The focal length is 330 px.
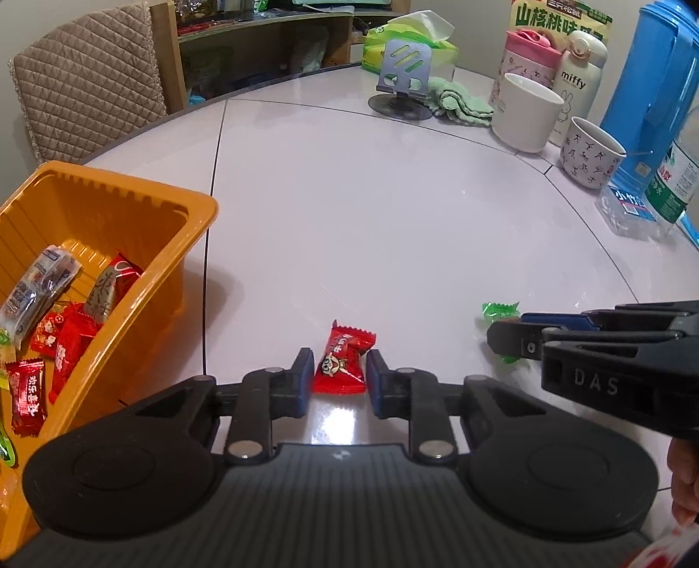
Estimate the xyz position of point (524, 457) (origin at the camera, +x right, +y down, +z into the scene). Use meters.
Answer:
(0.037, 0.037, 0.051)

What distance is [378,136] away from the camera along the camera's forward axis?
1.104 feet

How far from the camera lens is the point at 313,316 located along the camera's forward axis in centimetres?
19.5

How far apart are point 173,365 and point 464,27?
1.283 meters

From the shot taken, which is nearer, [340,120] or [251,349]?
[251,349]

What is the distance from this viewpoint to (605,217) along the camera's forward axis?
0.936ft

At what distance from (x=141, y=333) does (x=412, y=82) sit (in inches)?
15.11

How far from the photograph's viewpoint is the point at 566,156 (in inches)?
12.48

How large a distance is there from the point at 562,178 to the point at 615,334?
32.4 cm

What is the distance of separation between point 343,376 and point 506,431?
104 millimetres

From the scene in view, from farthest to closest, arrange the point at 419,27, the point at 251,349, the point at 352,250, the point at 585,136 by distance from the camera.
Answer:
1. the point at 419,27
2. the point at 585,136
3. the point at 352,250
4. the point at 251,349

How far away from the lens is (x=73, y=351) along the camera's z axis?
12.8cm

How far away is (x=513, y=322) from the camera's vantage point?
6.03 inches

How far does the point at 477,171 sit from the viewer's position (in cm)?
30.9

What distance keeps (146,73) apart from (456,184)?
0.903 m

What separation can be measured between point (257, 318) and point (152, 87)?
91.3 cm

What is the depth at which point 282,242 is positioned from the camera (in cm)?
23.0

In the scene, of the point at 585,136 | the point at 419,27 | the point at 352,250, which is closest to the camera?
the point at 352,250

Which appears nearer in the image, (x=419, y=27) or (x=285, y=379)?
(x=285, y=379)

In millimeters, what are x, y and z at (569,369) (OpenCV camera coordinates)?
(82, 34, 92)

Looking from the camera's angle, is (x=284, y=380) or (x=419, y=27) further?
(x=419, y=27)

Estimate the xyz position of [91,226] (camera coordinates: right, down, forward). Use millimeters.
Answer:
(-193, -38, 195)

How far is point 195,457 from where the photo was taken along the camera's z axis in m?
0.054
